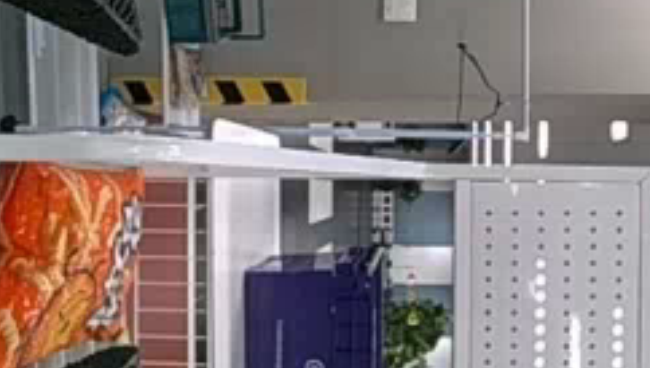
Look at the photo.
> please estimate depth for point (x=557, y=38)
2.15 m
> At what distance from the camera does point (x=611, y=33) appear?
2.12 m
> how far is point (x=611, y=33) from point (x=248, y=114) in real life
1.51 m
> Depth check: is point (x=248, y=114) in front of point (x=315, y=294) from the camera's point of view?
no
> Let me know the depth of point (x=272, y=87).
2.35 m
